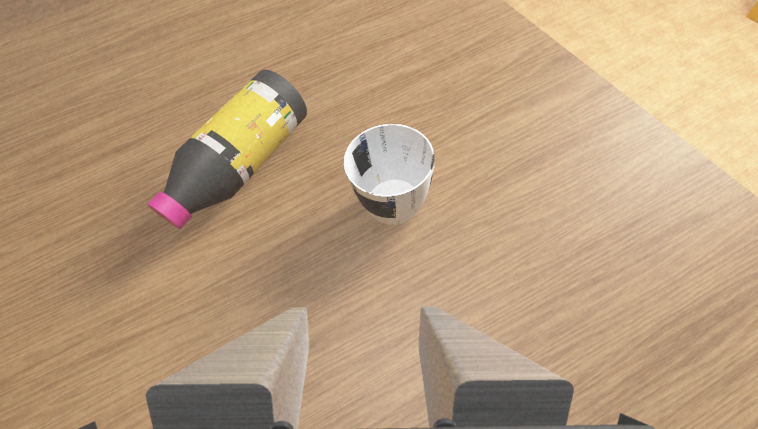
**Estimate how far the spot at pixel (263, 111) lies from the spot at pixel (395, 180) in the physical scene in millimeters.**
~121 mm

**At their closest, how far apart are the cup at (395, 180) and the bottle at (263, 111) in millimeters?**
~80 mm

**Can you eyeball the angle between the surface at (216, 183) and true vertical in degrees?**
~19 deg

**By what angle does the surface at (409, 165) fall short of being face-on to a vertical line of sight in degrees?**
~77 deg

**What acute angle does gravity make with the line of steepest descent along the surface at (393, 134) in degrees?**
~3 deg

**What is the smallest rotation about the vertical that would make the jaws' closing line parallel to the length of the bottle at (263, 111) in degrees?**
~57 deg

